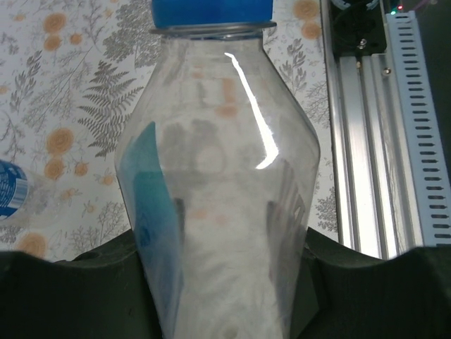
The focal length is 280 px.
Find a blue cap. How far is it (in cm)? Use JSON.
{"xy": [168, 12], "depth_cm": 6.0}
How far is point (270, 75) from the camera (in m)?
0.069
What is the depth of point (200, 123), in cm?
6.5
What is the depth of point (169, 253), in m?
0.071
